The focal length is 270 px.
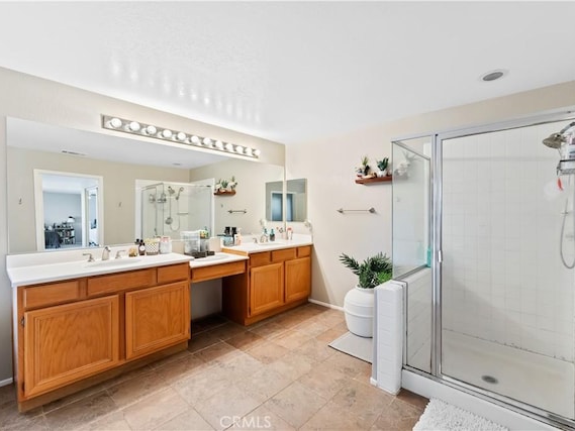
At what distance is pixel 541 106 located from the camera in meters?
2.09

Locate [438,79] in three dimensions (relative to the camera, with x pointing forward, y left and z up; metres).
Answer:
(2.01, -1.17, 1.06)

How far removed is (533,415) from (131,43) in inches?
126

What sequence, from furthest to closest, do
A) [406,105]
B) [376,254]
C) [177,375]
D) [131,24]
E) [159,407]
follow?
1. [376,254]
2. [406,105]
3. [177,375]
4. [159,407]
5. [131,24]

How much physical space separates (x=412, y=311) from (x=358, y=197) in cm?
156

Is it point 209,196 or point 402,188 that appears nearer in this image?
point 402,188

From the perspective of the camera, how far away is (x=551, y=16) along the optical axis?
133cm

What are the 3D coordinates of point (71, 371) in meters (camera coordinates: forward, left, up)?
(1.86, 1.43, -1.04)

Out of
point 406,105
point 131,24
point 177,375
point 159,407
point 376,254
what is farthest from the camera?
point 376,254

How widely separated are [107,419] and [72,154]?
1967 millimetres

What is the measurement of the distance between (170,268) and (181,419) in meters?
1.09

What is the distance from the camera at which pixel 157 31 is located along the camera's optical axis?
1.55 metres

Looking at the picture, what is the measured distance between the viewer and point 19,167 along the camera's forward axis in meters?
2.07

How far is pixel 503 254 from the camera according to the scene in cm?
242

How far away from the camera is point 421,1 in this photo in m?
1.26

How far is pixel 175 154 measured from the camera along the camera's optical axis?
113 inches

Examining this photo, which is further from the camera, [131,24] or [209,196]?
[209,196]

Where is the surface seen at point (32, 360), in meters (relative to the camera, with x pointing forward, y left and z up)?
(1.74, 1.56, -0.90)

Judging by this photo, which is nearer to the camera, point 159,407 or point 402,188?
point 159,407

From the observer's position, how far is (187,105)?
102 inches

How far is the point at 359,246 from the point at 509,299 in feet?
4.98

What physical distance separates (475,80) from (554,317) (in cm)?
211

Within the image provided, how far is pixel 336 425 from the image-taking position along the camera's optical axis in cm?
159
